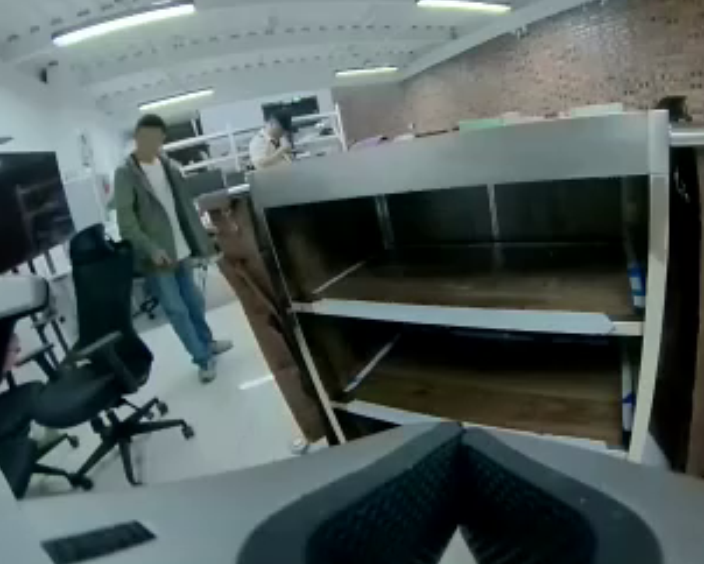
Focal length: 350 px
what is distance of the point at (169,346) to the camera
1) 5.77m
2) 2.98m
2
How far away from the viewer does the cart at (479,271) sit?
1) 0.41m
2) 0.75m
2
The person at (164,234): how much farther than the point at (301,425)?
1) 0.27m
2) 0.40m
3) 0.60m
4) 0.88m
4
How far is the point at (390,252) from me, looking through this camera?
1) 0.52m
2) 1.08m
2
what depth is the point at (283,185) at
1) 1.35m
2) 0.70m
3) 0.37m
2
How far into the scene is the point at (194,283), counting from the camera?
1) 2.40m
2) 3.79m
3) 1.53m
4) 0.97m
1
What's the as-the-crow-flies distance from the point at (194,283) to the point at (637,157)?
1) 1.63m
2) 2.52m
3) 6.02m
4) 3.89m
2
